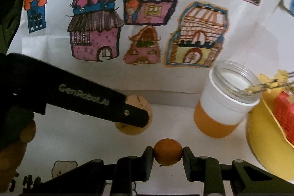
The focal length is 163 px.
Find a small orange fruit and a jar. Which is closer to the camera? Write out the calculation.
Small orange fruit: at (168, 152), depth ≈ 13.6 cm
Jar: at (226, 101), depth ≈ 20.5 cm
Depths: 13.6 < 20.5
Closer: small orange fruit
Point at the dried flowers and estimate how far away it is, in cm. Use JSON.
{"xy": [281, 83], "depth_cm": 17.1}
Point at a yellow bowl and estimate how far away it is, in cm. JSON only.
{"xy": [272, 158], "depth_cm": 20.6}
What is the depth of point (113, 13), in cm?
16.0
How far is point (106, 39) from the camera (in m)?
0.186
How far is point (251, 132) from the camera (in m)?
0.257
